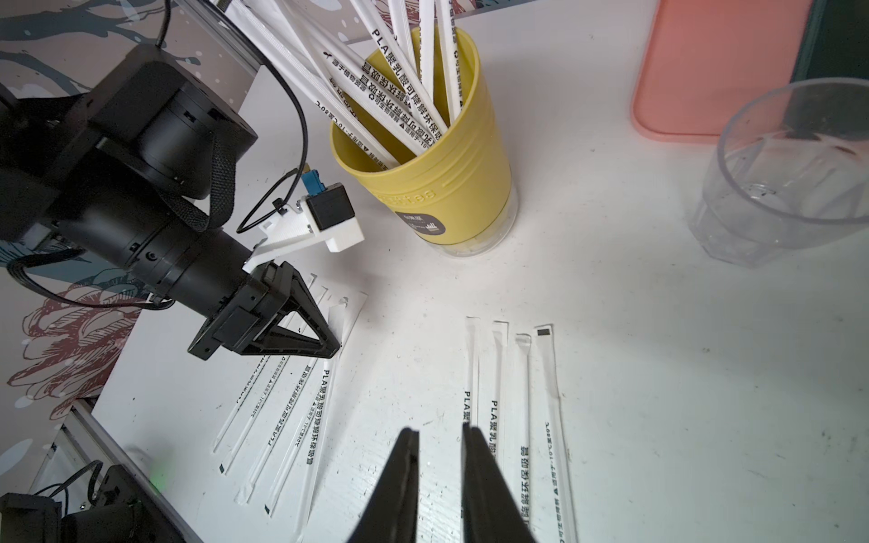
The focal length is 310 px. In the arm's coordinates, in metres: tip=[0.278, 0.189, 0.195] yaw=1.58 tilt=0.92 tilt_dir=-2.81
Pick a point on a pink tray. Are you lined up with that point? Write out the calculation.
Pink tray: at (722, 50)
Spot straight below the gripper: (523, 420)
Gap right in the picture ≈ 0.211 m
Gap up in the picture ≈ 0.295 m
Picture right, in the arm's axes = (cos(yaw), sin(yaw)) = (cos(1.58), sin(1.58)) = (-0.009, 1.000)
Picture up, in the arm's axes = (-sin(yaw), cos(yaw)) = (-1.000, -0.009)
Move = gap right × picture right + gap up × picture up = 0.211 × (-0.009, 1.000) + 0.295 × (-1.000, -0.009) = (-0.297, 0.208) m
New position = tip + move = (0.278, 0.189) + (-0.297, 0.208) = (-0.019, 0.397) m
Distance to move = √((-0.297)² + 0.208²) = 0.363 m
Lined up (within 0.02 m)? 0.363 ≥ 0.02, so no
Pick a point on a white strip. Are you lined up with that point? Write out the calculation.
White strip: at (544, 344)
Spot straight below the gripper: (523, 420)
Gap right in the picture ≈ 0.025 m
Gap up in the picture ≈ 0.057 m
Picture right, in the arm's axes = (cos(yaw), sin(yaw)) = (cos(1.58), sin(1.58)) = (-0.009, 1.000)
Picture up, in the arm's axes = (-sin(yaw), cos(yaw)) = (-1.000, -0.009)
Move = gap right × picture right + gap up × picture up = 0.025 × (-0.009, 1.000) + 0.057 × (-1.000, -0.009) = (-0.057, 0.024) m
New position = tip + move = (0.278, 0.189) + (-0.057, 0.024) = (0.221, 0.213) m
Distance to move = √((-0.057)² + 0.024²) = 0.062 m
Lined up (within 0.02 m)? 0.062 ≥ 0.02, so no
